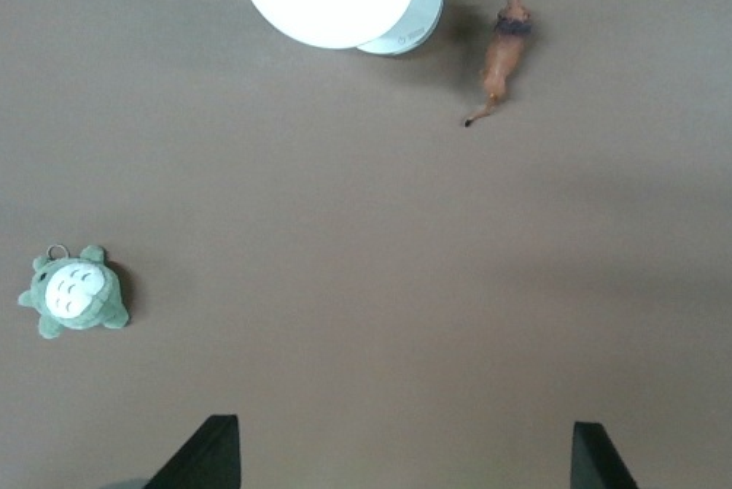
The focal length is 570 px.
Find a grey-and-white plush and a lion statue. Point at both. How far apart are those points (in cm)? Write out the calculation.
Grey-and-white plush: at (76, 294), depth ~ 59.5 cm
Lion statue: at (502, 62), depth ~ 53.1 cm
Offset in the image plane ~ 49.9 cm
Depth offset = 59.5 - 53.1 = 6.4 cm
Straight-line distance = sqrt(offset in the image plane**2 + depth offset**2) = sqrt(49.9**2 + 6.4**2) = 50.3 cm
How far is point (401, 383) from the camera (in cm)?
67.7
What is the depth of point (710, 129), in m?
0.593
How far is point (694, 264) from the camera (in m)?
0.630
